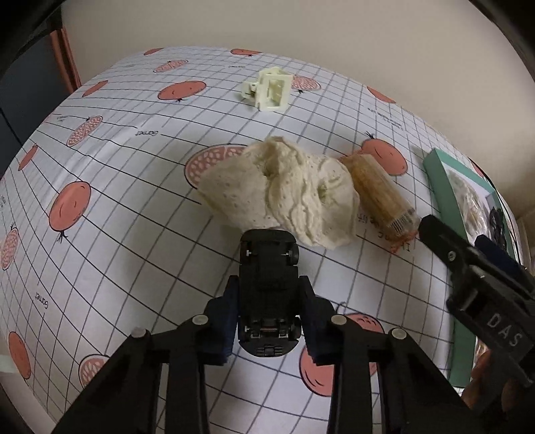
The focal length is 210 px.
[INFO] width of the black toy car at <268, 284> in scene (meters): 0.031
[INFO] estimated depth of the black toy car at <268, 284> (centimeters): 10.2
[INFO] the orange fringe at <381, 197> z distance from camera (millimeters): 144
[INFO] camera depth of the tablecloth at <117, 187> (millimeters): 150
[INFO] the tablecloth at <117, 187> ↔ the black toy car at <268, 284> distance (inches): 6.3
